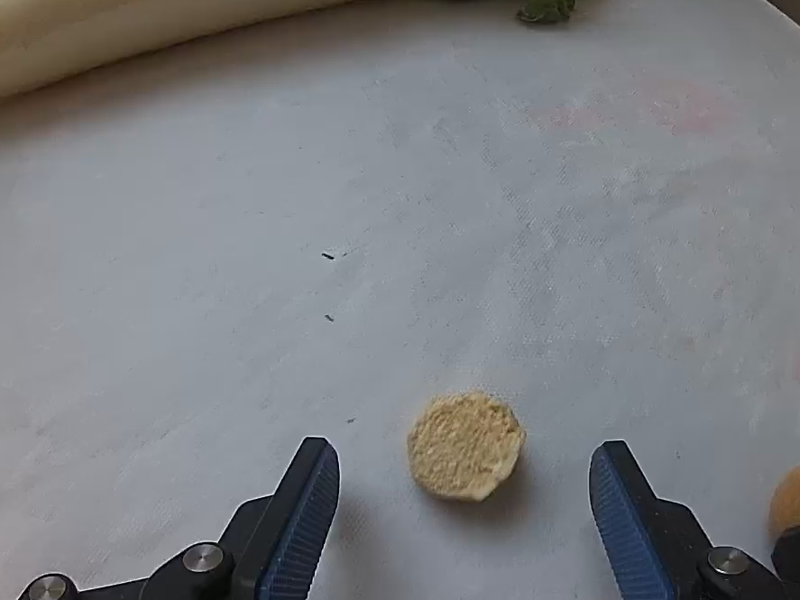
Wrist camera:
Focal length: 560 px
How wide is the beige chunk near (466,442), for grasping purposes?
About 2.5 centimetres.
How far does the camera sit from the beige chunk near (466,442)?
It's about 12.5 centimetres away.
